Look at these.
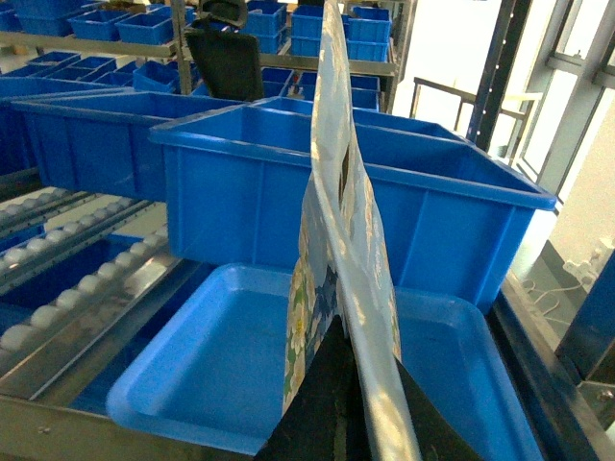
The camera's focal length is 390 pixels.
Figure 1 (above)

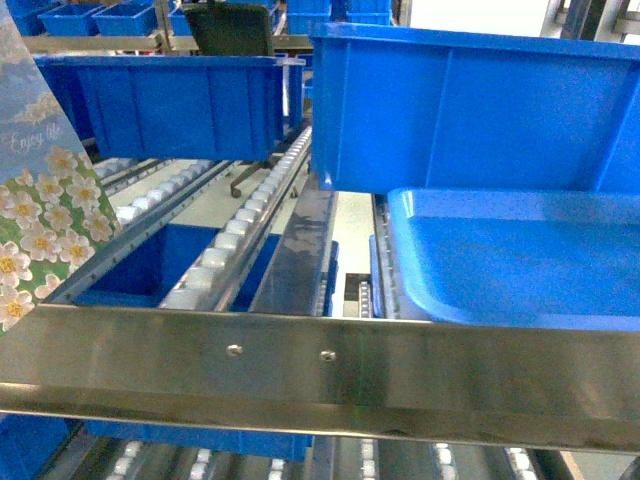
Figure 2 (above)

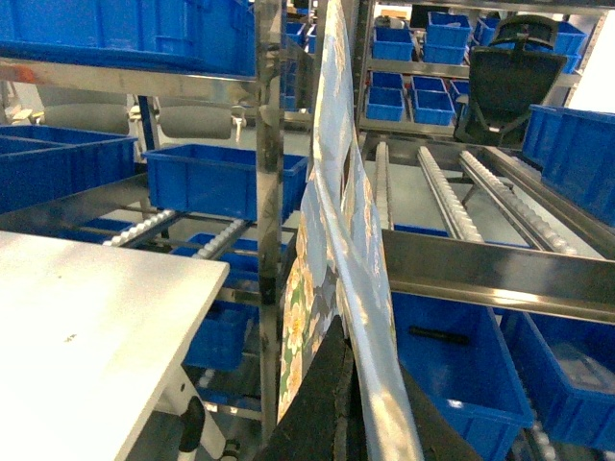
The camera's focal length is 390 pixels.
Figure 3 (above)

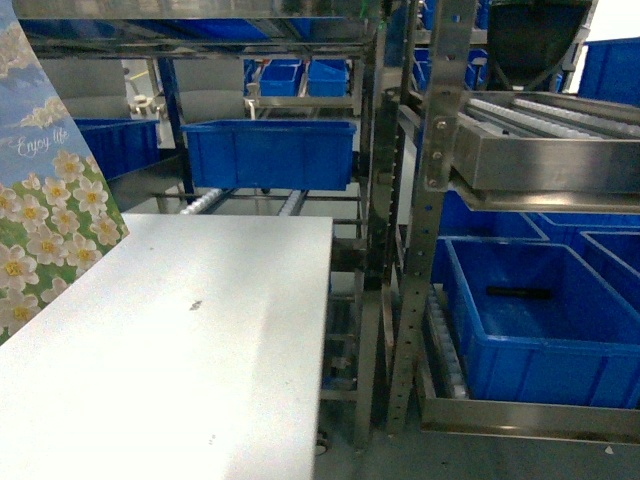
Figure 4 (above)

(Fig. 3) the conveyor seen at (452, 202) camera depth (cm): 83
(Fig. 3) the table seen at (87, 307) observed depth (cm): 63
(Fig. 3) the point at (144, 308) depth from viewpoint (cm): 64
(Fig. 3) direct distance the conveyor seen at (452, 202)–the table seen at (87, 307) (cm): 72
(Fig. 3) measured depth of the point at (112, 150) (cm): 129
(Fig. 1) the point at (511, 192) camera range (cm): 41
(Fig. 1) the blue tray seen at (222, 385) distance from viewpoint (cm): 35
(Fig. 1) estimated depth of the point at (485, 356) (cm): 39
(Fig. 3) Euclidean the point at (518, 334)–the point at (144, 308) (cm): 97
